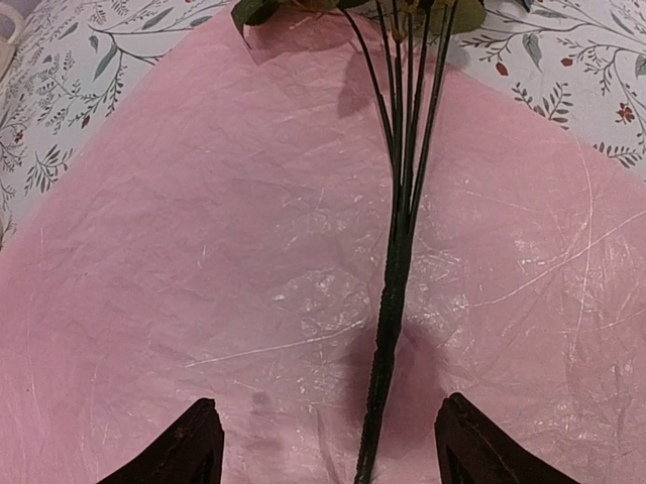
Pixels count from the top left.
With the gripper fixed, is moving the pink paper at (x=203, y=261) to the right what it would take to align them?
Yes
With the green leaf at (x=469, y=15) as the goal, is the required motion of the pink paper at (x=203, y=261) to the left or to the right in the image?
right
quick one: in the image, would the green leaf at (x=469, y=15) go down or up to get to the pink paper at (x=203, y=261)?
down
